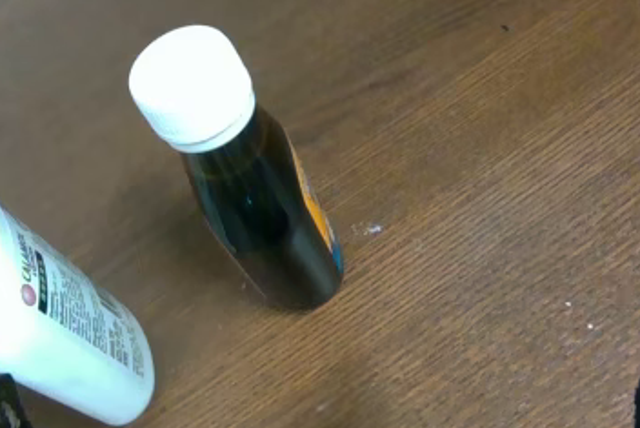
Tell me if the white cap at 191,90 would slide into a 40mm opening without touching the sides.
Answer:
Yep
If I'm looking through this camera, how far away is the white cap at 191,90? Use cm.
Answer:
15.0cm
